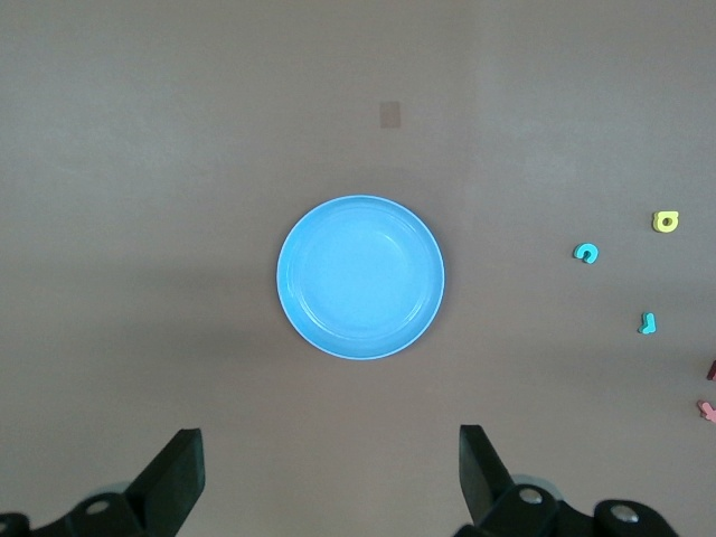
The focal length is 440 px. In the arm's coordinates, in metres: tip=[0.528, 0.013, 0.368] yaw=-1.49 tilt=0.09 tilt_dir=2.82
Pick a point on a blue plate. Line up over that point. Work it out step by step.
Blue plate: pixel (361, 273)
Spot straight below the gripper: (363, 272)
Offset right in the image ≈ -0.002 m
Offset up in the image ≈ -0.001 m
Image right, in the arm's axes = (cos(yaw), sin(yaw)) = (cos(-1.49), sin(-1.49)) = (0.081, -0.997)
Image up, in the arm's axes = (-sin(yaw), cos(yaw)) = (0.997, 0.081)
Move = offset right × image right + offset up × image up = -0.002 × (0.081, -0.997) + (-0.001) × (0.997, 0.081) = (-0.001, 0.002) m
New position = tip + move = (0.528, 0.013) + (-0.001, 0.002) = (0.527, 0.015) m
Distance to move = √((-0.001)² + 0.002²) = 0.002 m
Already lined up (within 0.02 m)? 0.002 < 0.02, so yes
